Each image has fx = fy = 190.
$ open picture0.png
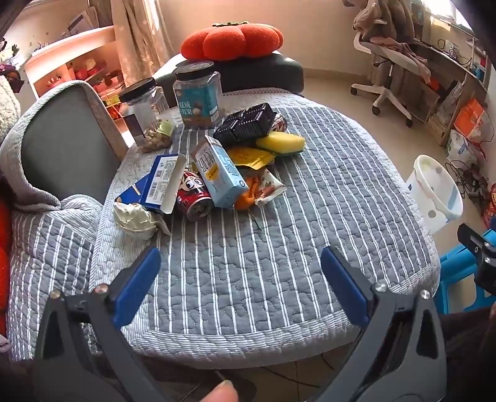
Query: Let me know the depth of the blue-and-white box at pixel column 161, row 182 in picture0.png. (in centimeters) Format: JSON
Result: {"value_cm": 27.5}
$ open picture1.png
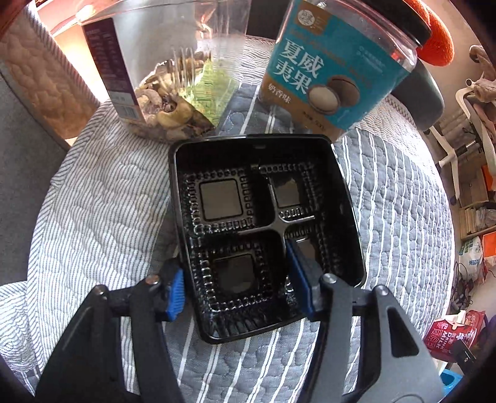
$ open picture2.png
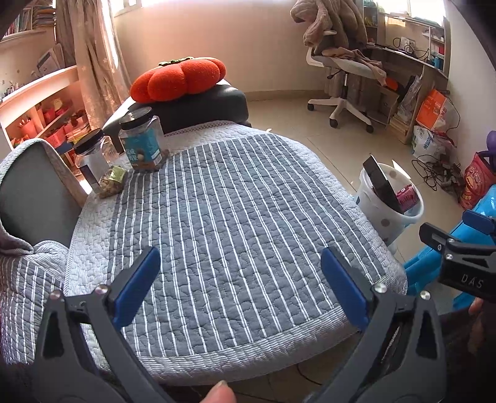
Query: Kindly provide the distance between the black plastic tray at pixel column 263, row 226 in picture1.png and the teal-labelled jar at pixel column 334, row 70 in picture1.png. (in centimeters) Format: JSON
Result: {"value_cm": 11.4}
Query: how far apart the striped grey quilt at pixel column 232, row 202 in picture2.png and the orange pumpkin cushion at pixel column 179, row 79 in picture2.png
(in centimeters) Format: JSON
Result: {"value_cm": 41.9}
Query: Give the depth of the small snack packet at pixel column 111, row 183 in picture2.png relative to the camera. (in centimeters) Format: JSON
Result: {"value_cm": 41.4}
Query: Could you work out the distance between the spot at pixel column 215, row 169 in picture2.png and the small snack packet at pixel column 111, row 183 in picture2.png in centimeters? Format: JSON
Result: {"value_cm": 27.9}
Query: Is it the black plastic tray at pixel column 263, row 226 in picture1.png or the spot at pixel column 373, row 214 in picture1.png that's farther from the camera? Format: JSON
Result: {"value": "spot at pixel column 373, row 214 in picture1.png"}
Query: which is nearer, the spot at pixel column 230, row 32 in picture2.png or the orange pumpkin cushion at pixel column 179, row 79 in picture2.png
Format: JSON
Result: {"value": "orange pumpkin cushion at pixel column 179, row 79 in picture2.png"}
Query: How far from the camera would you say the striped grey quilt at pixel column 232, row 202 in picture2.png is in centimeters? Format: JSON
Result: {"value_cm": 38.6}
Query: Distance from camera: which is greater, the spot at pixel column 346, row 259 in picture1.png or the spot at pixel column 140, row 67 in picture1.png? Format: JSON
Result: {"value": "spot at pixel column 346, row 259 in picture1.png"}
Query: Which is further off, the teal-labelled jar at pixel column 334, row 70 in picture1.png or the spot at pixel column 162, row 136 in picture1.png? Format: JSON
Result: {"value": "spot at pixel column 162, row 136 in picture1.png"}
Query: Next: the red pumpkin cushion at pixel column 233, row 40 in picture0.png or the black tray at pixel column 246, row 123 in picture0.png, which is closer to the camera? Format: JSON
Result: {"value": "black tray"}
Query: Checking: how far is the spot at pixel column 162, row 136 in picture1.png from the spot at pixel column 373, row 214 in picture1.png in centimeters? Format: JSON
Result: {"value_cm": 21.3}
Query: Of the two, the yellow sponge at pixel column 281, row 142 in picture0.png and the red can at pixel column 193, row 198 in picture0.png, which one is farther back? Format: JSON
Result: {"value": "yellow sponge"}
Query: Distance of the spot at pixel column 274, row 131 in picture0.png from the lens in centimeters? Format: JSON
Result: {"value_cm": 37.7}
